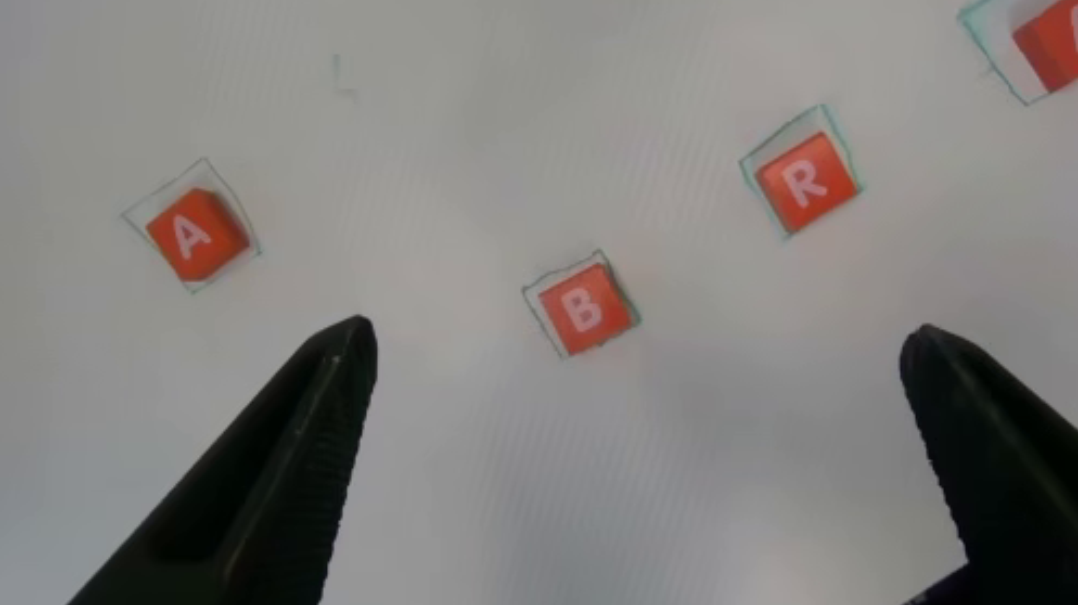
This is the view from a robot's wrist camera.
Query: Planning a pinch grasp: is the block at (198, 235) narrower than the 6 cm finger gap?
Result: Yes
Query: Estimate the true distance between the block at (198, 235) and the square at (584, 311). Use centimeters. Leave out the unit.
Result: 17.3
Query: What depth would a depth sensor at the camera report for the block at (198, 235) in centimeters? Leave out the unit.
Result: 30.5
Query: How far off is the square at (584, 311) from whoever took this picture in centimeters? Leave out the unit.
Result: 29.7
